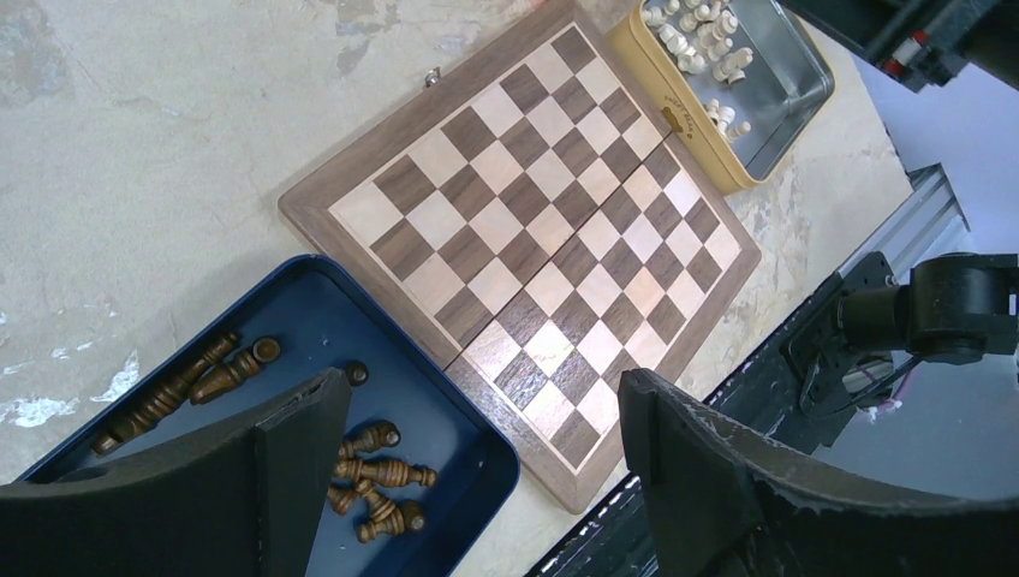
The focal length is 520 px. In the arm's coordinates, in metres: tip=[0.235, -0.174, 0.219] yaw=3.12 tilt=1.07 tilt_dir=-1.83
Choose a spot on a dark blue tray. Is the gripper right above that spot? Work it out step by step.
Dark blue tray: pixel (309, 307)
Going straight down, the gripper lands at: (373, 387)
Gap right in the image ≈ -0.042 m
Gap up in the image ≈ 0.048 m
Image right, in the arm's axes = (cos(yaw), sin(yaw)) = (cos(3.12), sin(3.12)) = (-1.000, 0.022)
Image up, in the arm's axes = (-sin(yaw), cos(yaw)) = (-0.022, -1.000)
Move = gap right * image right + gap up * image up = -0.042 * (-1.000, 0.022) + 0.048 * (-0.022, -1.000) = (0.041, -0.049) m
Target = tip + move = (0.235, -0.174) + (0.041, -0.049) = (0.276, -0.223) m
Length of the move = sqrt(0.041^2 + (-0.049)^2) = 0.064 m
Lined up (within 0.02 m)? 0.064 >= 0.02, so no
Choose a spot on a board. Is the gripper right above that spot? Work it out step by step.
Board: pixel (522, 221)
Going straight down, the gripper lands at: (373, 387)
Gap right in the image ≈ 0.092 m
Gap up in the image ≈ 0.117 m
Image right, in the arm's axes = (cos(yaw), sin(yaw)) = (cos(3.12), sin(3.12)) = (-1.000, 0.022)
Image up, in the arm's axes = (-sin(yaw), cos(yaw)) = (-0.022, -1.000)
Move = gap right * image right + gap up * image up = 0.092 * (-1.000, 0.022) + 0.117 * (-0.022, -1.000) = (-0.095, -0.115) m
Target = tip + move = (0.235, -0.174) + (-0.095, -0.115) = (0.140, -0.289) m
Length of the move = sqrt((-0.095)^2 + (-0.115)^2) = 0.149 m
Lined up (within 0.02 m)? 0.149 >= 0.02, so no
